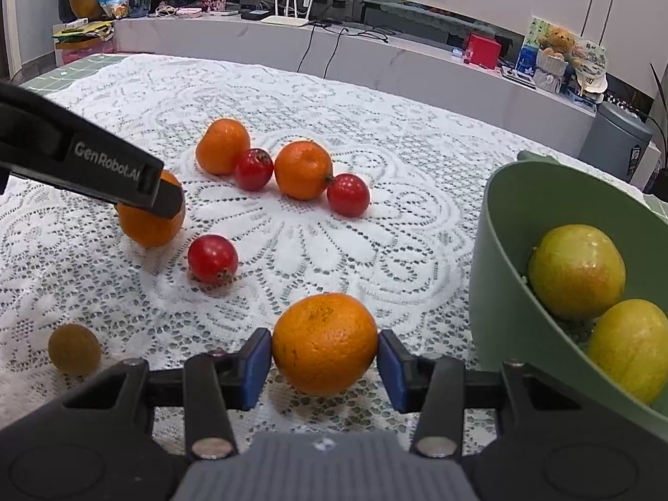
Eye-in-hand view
Query: If you numbered the brown kiwi and the dimpled orange near (324,343) from right to left, which would get number 1: the brown kiwi or the dimpled orange near (324,343)? Format: JSON
Result: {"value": "the dimpled orange"}
Query: Would the NumPy slice img[:, :img.shape[1] // 2] include the part of the tilted green bowl near (499,271)? Format: JSON
Result: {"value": "no"}
Query: Which side of the brown kiwi do I nudge, left or right, so it ends up closer to the middle of the image? Format: JSON
Result: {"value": "left"}
